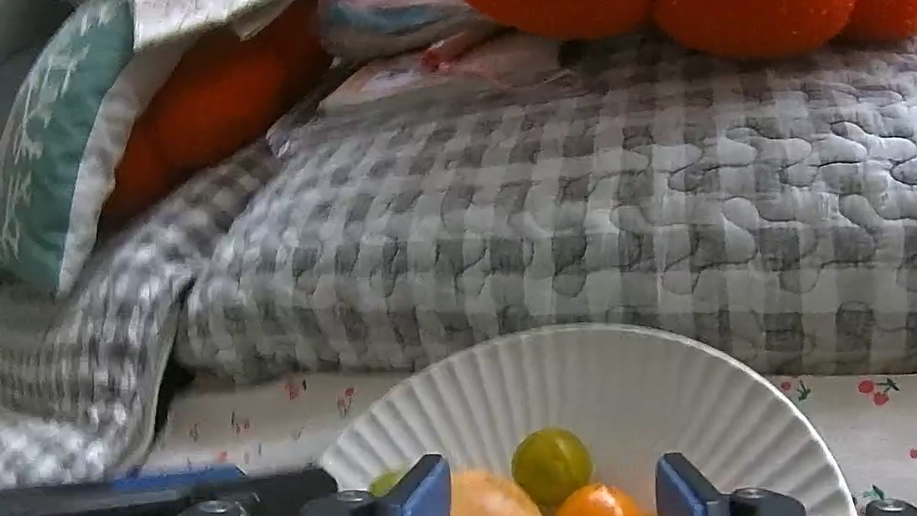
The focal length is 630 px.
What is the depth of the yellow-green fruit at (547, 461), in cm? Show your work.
Real size: about 2.5 cm
Opposite edges: (529, 436), (571, 493)
Size in the image = sqrt((571 - 529)^2 + (493 - 436)^2) = 71 px
Depth = focal length * real size / size in the image = 630 * 2.5 / 71 = 22.2 cm
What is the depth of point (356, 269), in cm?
31.1
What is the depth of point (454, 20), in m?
0.441
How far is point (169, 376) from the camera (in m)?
0.379
